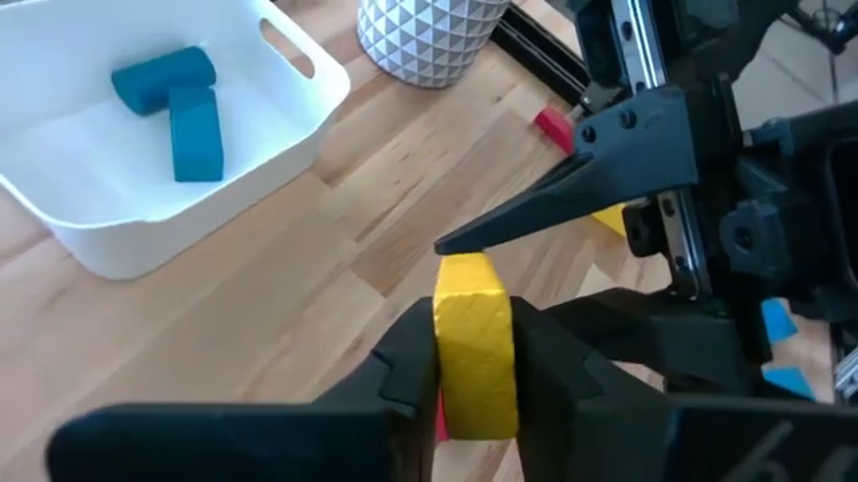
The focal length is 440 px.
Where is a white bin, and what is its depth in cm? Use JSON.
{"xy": [85, 153], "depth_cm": 28.5}
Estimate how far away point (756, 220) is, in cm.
11.5
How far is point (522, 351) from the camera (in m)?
0.088
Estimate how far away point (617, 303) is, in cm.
14.5
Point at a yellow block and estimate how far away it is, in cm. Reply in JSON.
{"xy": [472, 300], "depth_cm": 8.6}
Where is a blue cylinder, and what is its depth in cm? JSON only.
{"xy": [182, 68], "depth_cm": 31.3}
